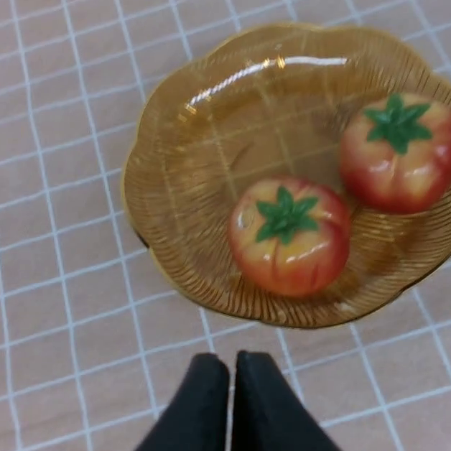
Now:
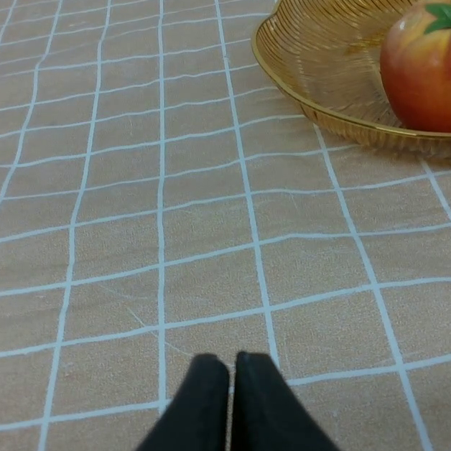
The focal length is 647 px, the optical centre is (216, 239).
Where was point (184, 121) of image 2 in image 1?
[76, 249]
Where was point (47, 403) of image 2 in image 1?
out of view
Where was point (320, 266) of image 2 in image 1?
hidden
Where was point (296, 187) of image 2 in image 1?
[177, 336]
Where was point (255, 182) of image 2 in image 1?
[146, 335]
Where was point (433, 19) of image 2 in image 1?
[262, 221]
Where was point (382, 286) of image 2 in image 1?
hidden
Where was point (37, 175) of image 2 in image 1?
out of view
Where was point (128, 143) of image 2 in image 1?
[33, 282]
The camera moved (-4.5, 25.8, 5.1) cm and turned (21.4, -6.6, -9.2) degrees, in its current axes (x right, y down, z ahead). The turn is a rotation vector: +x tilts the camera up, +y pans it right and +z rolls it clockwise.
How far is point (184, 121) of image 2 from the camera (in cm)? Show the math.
Same point in image 1: (76, 249)
Lens distortion: small
Without the rotation = (76, 249) rotated by (-21.4, 6.6, 9.2) degrees = (126, 482)
Disparity in y = 482 - 121 = 361 px
Pixels from centre = 482 - 239 = 243 px
Depth = (focal length * move down - pixels from centre * move ahead) / disparity = (647 * 25.8 - 243 * 5.1) / 361 = (16692.6 - 1239.3) / 361 = 15453.3 / 361 = 42.8 cm
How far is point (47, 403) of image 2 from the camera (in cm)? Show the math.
Same point in image 1: out of view, so can't triangulate
Estimated depth ~ 27.5 cm
